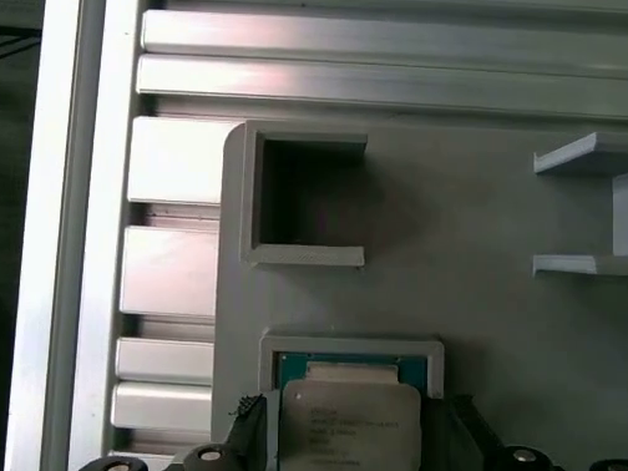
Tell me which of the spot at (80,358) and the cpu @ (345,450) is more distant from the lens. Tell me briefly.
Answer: The spot at (80,358) is farther.
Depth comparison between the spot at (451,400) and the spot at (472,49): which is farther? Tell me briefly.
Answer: The spot at (472,49), by depth.
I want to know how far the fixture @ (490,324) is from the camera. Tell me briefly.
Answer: About 167 mm from the camera.
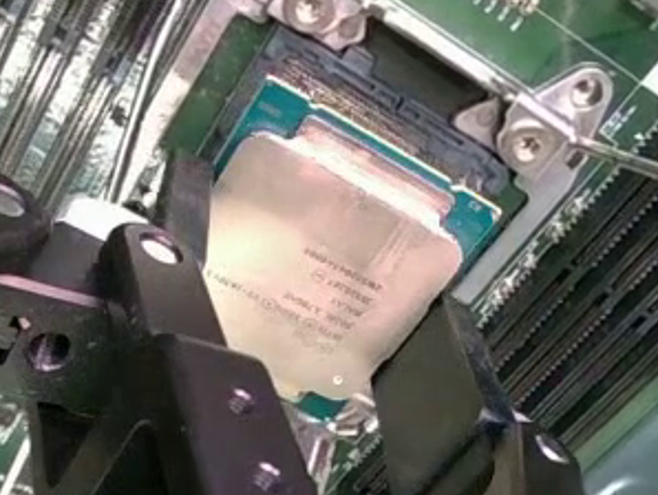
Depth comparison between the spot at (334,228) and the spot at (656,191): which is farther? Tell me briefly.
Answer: The spot at (656,191), by depth.
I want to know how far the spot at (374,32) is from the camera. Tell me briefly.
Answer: About 157 mm from the camera.
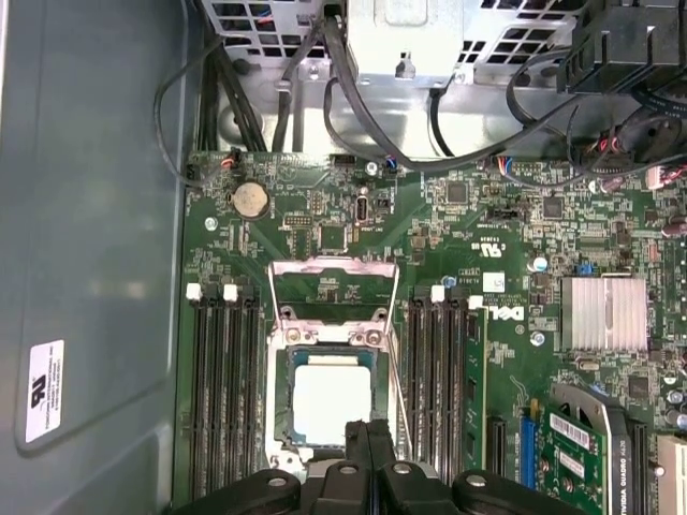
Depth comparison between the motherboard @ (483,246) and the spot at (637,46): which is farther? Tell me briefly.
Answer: The motherboard @ (483,246), by depth.
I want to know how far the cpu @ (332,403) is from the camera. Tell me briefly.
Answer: About 239 mm from the camera.
